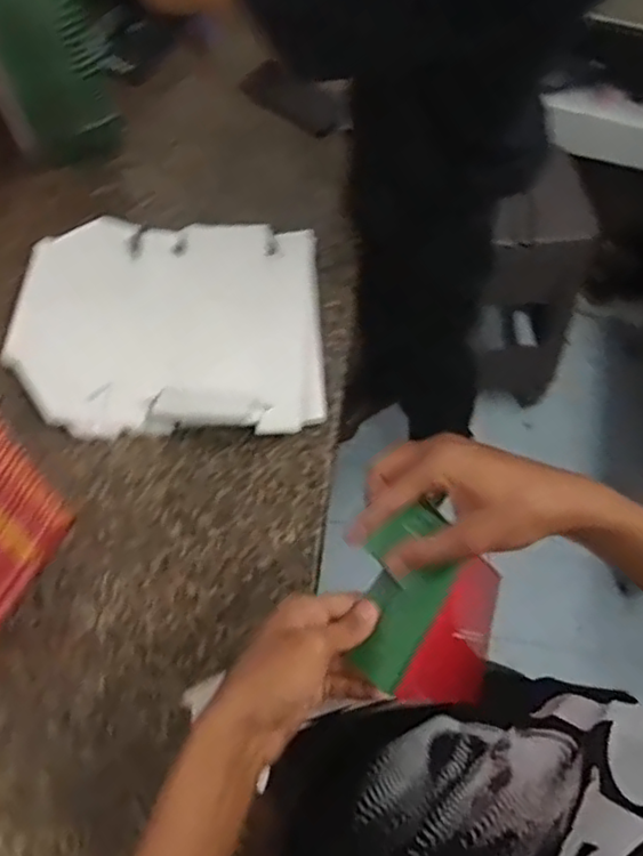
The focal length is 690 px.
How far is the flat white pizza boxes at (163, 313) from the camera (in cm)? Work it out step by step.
Opposite edges: (4, 337), (322, 337)
Actual size ≈ 38.7 cm
Size in pixels = 322 − 4 = 318 px
Depth = focal length × actual size ÷ size in pixels = 690 × 38.7 ÷ 318 = 84.0 cm
